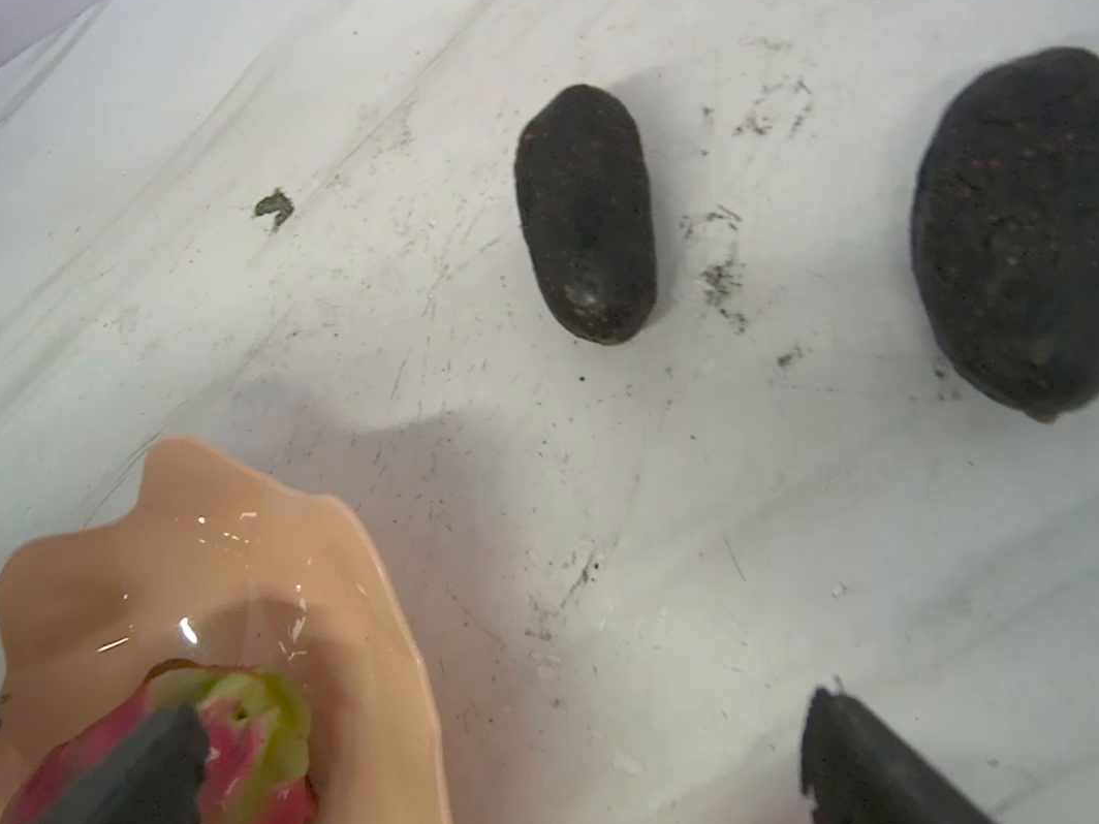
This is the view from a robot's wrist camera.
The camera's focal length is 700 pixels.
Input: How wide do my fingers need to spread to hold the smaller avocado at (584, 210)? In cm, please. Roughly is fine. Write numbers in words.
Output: Five centimetres.
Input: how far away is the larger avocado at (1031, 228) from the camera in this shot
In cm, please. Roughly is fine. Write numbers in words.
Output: Seventeen centimetres.
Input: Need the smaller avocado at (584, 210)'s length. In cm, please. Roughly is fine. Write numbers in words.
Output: Nine centimetres.
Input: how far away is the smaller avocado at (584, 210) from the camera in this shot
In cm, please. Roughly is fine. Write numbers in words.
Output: Twenty-four centimetres.
